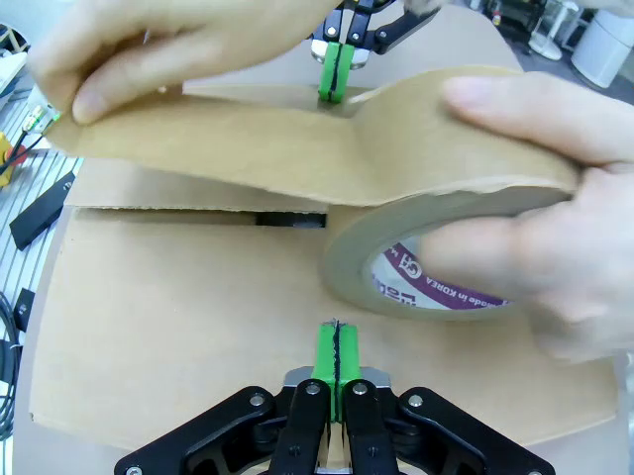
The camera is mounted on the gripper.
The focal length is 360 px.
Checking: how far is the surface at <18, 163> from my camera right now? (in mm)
Approximately 488 mm
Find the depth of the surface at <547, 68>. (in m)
Approximately 2.166 m
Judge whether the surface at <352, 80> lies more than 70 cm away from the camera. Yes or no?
No
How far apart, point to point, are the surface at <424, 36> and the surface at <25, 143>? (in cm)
Approximately 72.5 cm
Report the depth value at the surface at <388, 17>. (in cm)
Approximately 49.1 cm
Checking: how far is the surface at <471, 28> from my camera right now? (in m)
Approximately 0.519 m
